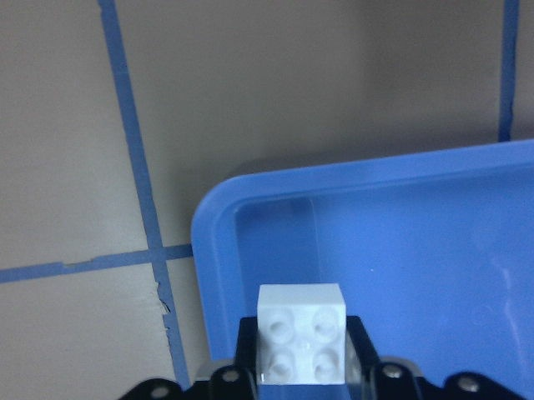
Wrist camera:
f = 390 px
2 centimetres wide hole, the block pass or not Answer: No.
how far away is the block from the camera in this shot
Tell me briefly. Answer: From the lens, the block is about 14.1 centimetres away.
